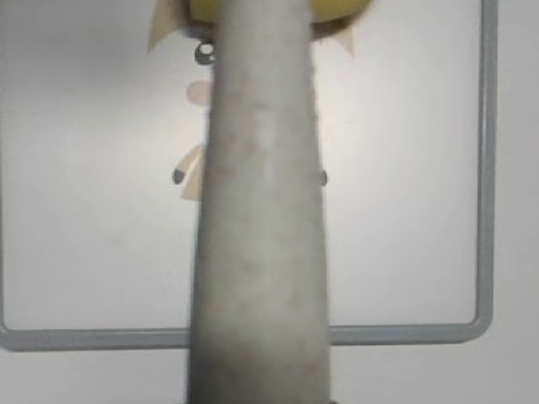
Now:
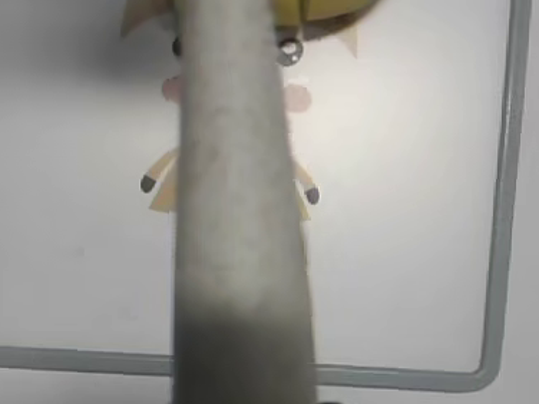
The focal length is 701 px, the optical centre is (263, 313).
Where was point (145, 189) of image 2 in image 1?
[176, 181]
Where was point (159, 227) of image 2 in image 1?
[189, 213]
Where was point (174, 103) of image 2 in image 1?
[198, 106]
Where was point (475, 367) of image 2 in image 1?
[470, 319]
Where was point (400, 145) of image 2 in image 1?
[395, 132]
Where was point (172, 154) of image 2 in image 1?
[199, 149]
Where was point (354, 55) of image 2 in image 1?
[352, 55]
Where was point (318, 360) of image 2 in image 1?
[336, 324]
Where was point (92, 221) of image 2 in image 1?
[129, 213]
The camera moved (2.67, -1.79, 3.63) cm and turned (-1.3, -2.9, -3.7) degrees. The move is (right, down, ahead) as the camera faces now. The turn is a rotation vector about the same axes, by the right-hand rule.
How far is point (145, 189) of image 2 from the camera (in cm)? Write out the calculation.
In image 1: (176, 181)
Lens distortion: small
With the camera's turn undone = (176, 181) rotated by (1.3, 2.9, 3.7) degrees = (221, 161)
Parallax in x = 221 − 145 = 76 px
Pixels from centre = 221 − 263 = -42 px
Depth = (focal length × move right − pixels from centre × move ahead) ÷ parallax = (701 × 2.67 − (-42) × 3.63) ÷ 76 = (1871.67 − (-152.46)) ÷ 76 = 2024.13 ÷ 76 = 26.6 cm
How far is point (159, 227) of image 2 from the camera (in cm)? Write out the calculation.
In image 1: (189, 213)
Lens distortion: small
With the camera's turn undone = (189, 213) rotated by (1.3, 2.9, 3.7) degrees = (232, 194)
Parallax in x = 232 − 159 = 73 px
Pixels from centre = 232 − 263 = -31 px
Depth = (focal length × move right − pixels from centre × move ahead) ÷ parallax = (701 × 2.67 − (-31) × 3.63) ÷ 73 = (1871.67 − (-112.53)) ÷ 73 = 1984.2 ÷ 73 = 27.2 cm
